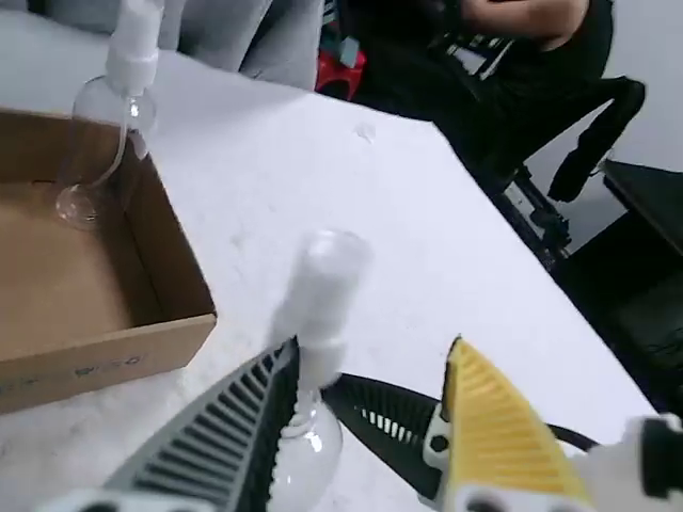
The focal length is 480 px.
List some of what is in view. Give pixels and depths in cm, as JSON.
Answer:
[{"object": "box", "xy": [172, 257], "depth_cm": 29.7}]

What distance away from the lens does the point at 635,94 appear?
1193 millimetres

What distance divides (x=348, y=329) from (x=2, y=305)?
214 millimetres

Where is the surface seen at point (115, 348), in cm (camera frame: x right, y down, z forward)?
(-10.4, 4.1, 22.1)

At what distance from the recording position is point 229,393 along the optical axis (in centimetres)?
10.2

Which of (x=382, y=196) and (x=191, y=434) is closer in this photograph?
(x=191, y=434)

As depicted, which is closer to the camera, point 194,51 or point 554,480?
point 554,480

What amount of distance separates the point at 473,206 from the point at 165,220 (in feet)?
1.301

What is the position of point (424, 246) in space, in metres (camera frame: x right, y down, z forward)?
(0.080, -0.012, 0.476)

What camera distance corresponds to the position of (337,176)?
0.493m

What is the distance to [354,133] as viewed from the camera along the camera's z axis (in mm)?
570

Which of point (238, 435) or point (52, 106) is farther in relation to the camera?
point (52, 106)

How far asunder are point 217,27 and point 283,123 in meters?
0.114

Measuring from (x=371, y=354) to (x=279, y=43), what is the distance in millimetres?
393

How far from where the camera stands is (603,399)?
44.1 centimetres

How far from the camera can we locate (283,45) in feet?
1.846

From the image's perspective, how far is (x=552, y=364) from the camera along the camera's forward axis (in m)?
0.442

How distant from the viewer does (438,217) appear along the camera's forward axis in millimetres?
530
